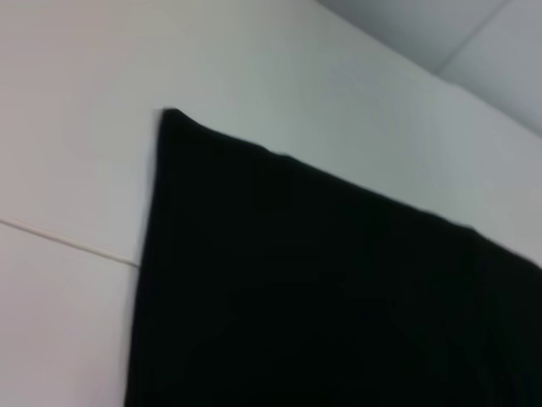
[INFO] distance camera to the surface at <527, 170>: 76.0 centimeters
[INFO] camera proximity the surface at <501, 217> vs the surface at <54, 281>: The surface at <54, 281>
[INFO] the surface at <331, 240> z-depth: 39.8 centimeters
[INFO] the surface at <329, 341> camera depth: 32.7 centimeters
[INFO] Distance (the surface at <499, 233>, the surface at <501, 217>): 4.2 centimeters
